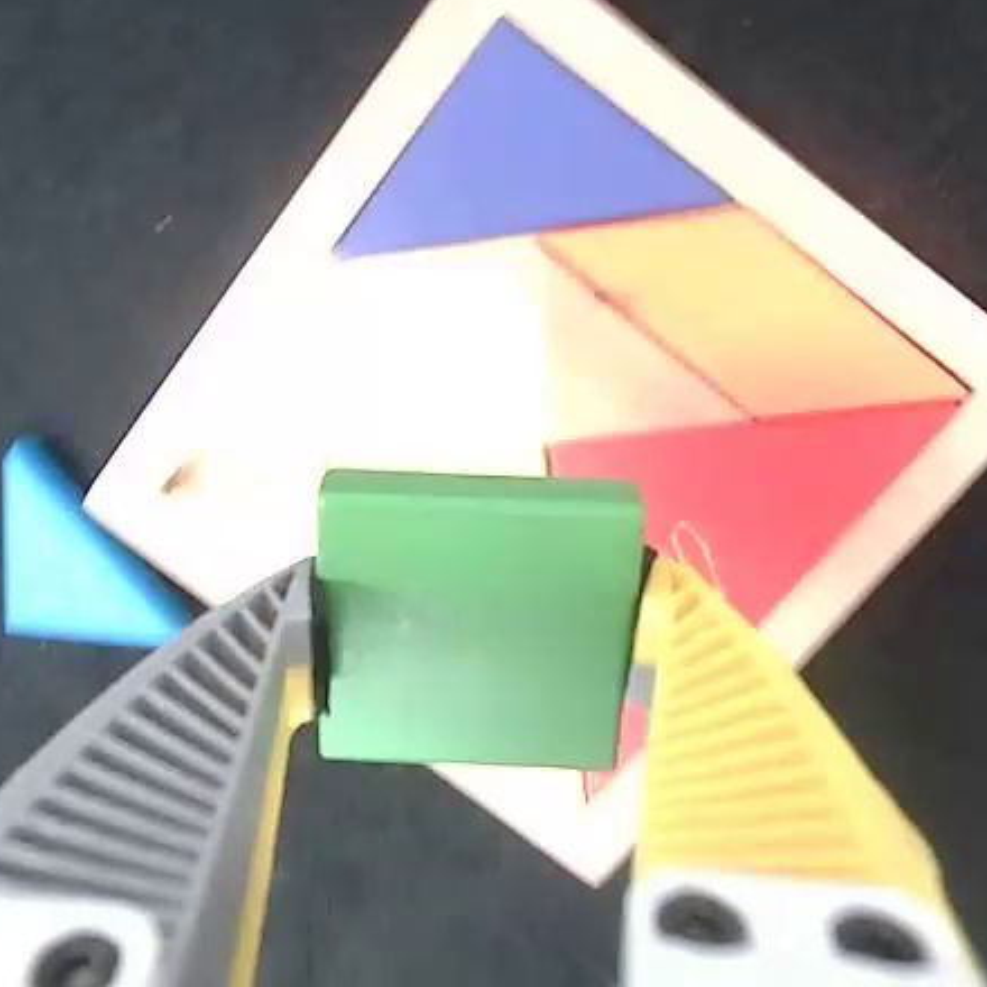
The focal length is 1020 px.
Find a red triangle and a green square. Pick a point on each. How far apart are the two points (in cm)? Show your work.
Red triangle: at (768, 481), depth: about 17.5 cm
Green square: at (476, 622), depth: about 11.9 cm
Gap across the image: about 5.6 cm
Depth gap = 17.5 - 11.9 = 5.6 cm
Distance = sqrt(gap across the image^2 + depth gap^2) = sqrt(5.6^2 + 5.6^2) = 7.9 cm
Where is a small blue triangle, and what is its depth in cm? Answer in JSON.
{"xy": [61, 561], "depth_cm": 19.0}
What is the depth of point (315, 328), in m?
0.180
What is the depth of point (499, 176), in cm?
17.0
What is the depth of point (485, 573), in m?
0.117
